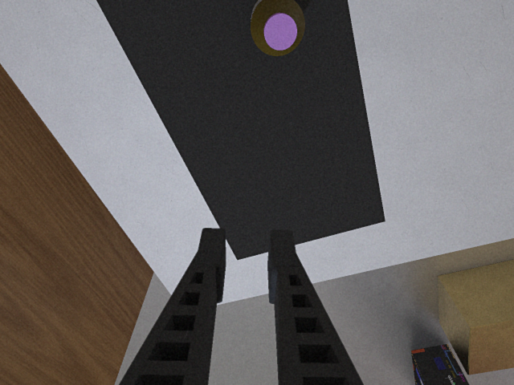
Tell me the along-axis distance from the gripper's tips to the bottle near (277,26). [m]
0.246 meters

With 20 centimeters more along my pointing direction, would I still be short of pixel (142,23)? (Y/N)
Y

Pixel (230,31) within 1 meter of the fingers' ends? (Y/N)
Y

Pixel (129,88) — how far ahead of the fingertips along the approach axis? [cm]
39.1 centimeters

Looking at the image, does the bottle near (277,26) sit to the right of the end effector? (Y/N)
Y

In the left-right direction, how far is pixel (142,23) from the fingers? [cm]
14.3 centimeters left

